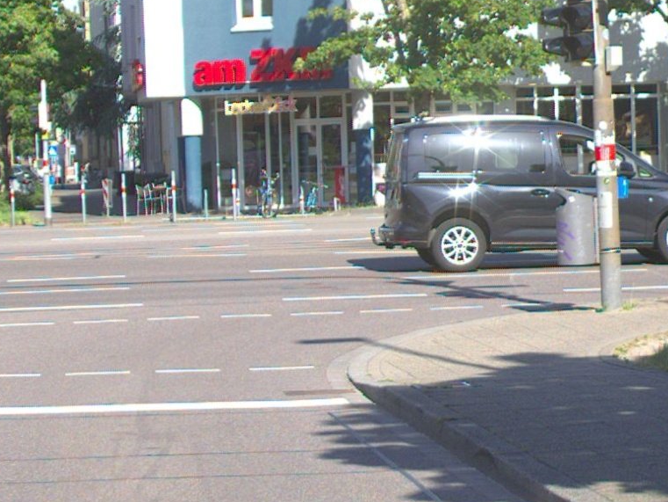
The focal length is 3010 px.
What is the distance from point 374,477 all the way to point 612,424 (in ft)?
5.24

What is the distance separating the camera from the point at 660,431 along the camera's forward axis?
15.5 metres

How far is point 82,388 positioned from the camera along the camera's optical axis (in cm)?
2170

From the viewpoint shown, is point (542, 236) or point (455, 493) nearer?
point (455, 493)

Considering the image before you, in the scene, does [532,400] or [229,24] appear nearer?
[532,400]

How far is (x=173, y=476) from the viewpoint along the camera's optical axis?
50.3 ft

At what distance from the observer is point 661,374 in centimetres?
2012

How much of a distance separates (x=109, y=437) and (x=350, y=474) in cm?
296

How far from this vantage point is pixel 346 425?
18.3m

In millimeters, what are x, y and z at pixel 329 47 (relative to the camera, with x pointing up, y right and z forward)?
(5058, -98, 75454)

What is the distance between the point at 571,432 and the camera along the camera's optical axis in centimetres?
1565

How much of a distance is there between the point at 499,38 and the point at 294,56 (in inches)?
487

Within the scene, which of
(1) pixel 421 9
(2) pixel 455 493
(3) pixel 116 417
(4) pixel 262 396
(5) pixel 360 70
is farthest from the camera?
(5) pixel 360 70

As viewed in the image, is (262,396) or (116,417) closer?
(116,417)

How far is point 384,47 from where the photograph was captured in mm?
69346

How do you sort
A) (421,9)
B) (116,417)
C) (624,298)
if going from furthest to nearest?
1. (421,9)
2. (624,298)
3. (116,417)

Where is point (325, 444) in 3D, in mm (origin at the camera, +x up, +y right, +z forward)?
(-1086, -48, 17019)

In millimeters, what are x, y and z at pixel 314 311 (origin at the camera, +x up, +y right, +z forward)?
(-587, -184, 29322)

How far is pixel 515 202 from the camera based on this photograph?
3608cm

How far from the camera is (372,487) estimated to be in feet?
47.9

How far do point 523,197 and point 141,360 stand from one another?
1227 centimetres

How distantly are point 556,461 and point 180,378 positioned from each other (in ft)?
27.8

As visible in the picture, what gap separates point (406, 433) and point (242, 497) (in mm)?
3200
